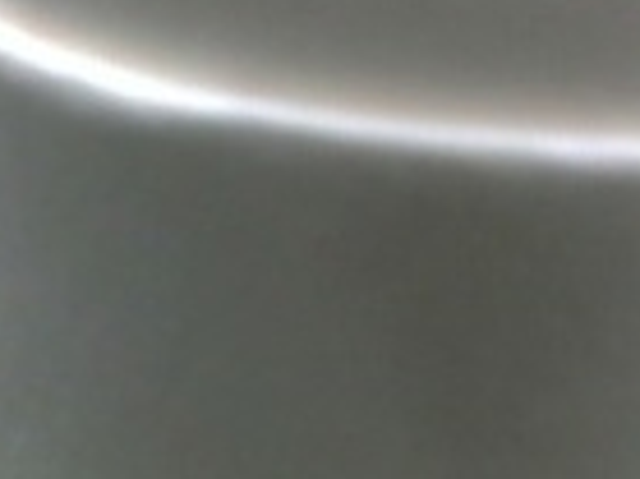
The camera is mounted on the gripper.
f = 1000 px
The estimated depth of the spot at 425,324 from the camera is 0.043 metres.
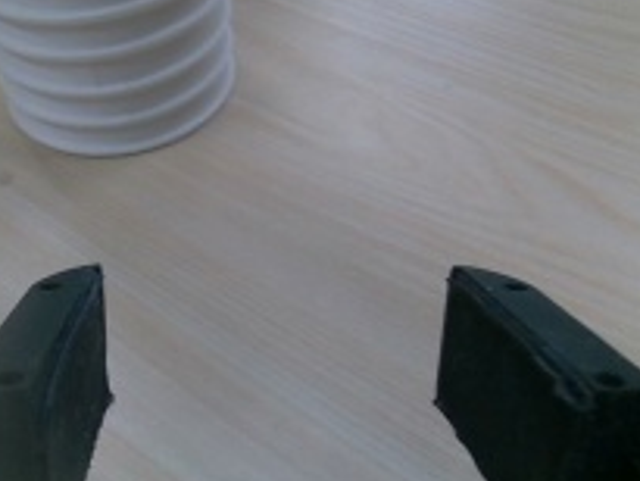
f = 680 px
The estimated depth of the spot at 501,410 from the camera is 0.090 metres.
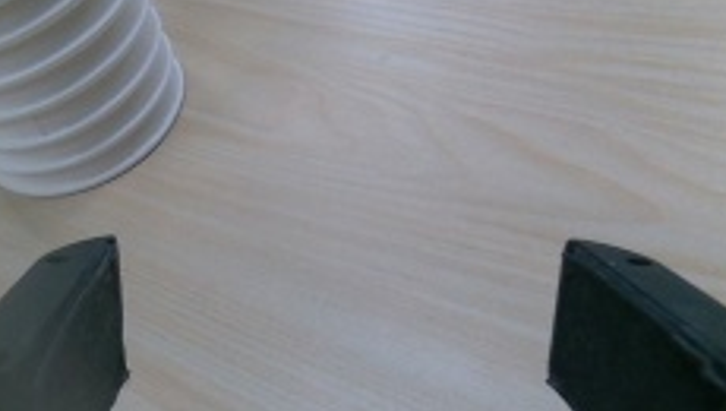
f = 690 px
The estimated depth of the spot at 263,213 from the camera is 0.224 metres.
